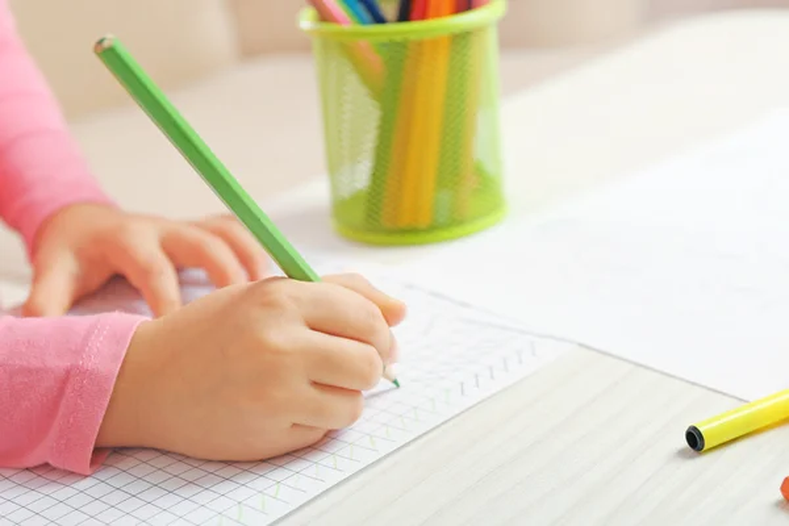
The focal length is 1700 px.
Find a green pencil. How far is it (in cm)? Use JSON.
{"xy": [204, 162], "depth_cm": 56.3}
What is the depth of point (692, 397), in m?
0.583
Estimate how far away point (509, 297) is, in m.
0.679
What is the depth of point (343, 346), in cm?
56.9
